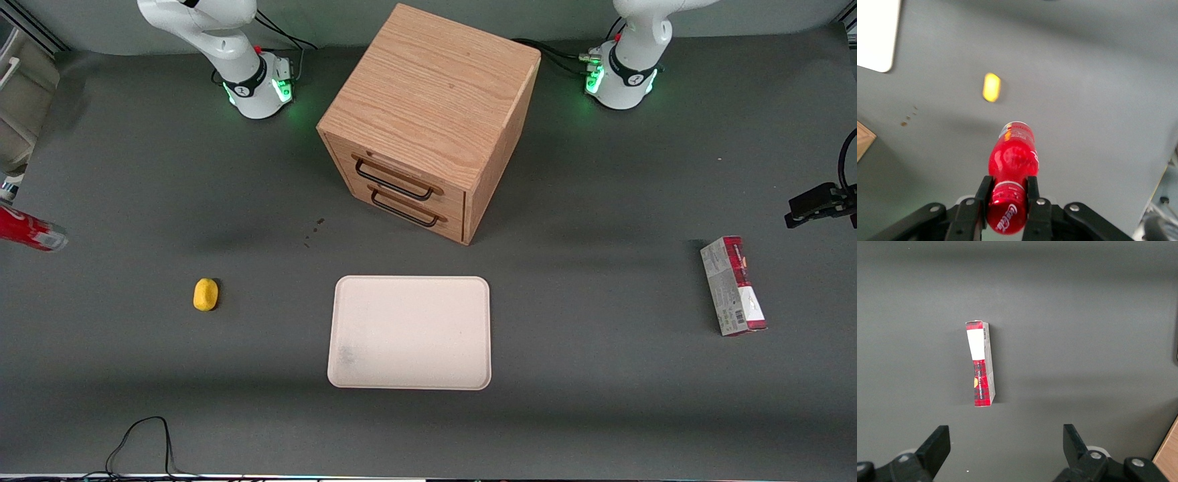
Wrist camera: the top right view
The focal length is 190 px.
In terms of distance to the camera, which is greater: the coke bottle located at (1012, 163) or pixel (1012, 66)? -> Pixel (1012, 66).
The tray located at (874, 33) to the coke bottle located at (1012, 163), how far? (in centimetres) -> 68.0 cm.
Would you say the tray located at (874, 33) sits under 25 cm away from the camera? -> Nope.
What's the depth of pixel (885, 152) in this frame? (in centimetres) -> 66.6 cm.
